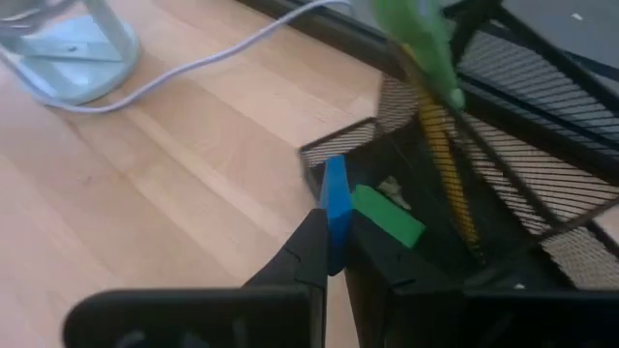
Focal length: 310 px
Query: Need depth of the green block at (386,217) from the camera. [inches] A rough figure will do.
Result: 7 inches.
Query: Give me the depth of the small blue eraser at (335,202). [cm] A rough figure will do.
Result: 10 centimeters.
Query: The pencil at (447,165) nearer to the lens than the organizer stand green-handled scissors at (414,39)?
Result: No.
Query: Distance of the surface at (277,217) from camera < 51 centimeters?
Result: Yes.
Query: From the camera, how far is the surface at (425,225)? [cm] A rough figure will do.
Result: 18 centimeters.
